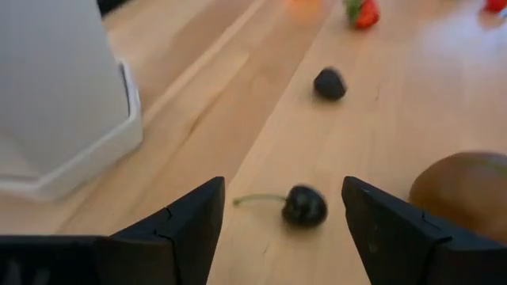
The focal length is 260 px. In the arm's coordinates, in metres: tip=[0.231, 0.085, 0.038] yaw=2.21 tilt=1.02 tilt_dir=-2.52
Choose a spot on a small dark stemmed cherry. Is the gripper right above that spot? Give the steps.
Small dark stemmed cherry: at (303, 207)
Going straight down, the gripper lands at: (271, 232)
Error right in the image ≈ 0.017 m
Error up in the image ≈ 0.008 m
Image right, in the arm's axes = (cos(yaw), sin(yaw)) = (cos(2.21), sin(2.21)) = (-0.597, 0.803)
Image up, in the arm's axes = (-sin(yaw), cos(yaw)) = (-0.803, -0.597)
Move = error right × image right + error up × image up = 0.017 × (-0.597, 0.803) + 0.008 × (-0.803, -0.597) = (-0.017, 0.009) m
Goal = tip + move = (0.231, 0.085) + (-0.017, 0.009) = (0.214, 0.094) m
Distance to move = √((-0.017)² + 0.009²) = 0.019 m
Lined up (within 0.02 m)? 0.019 < 0.02, so yes
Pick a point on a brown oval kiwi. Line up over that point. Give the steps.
Brown oval kiwi: at (464, 192)
Going straight down, the gripper lands at: (271, 232)
Error right in the image ≈ 0.088 m
Error up in the image ≈ 0.003 m
Image right, in the arm's axes = (cos(yaw), sin(yaw)) = (cos(2.21), sin(2.21)) = (-0.597, 0.803)
Image up, in the arm's axes = (-sin(yaw), cos(yaw)) = (-0.803, -0.597)
Move = error right × image right + error up × image up = 0.088 × (-0.597, 0.803) + 0.003 × (-0.803, -0.597) = (-0.055, 0.069) m
Goal = tip + move = (0.231, 0.085) + (-0.055, 0.069) = (0.176, 0.154) m
Distance to move = √((-0.055)² + 0.069²) = 0.088 m
Already lined up (within 0.02 m)? 0.088 ≥ 0.02, so no
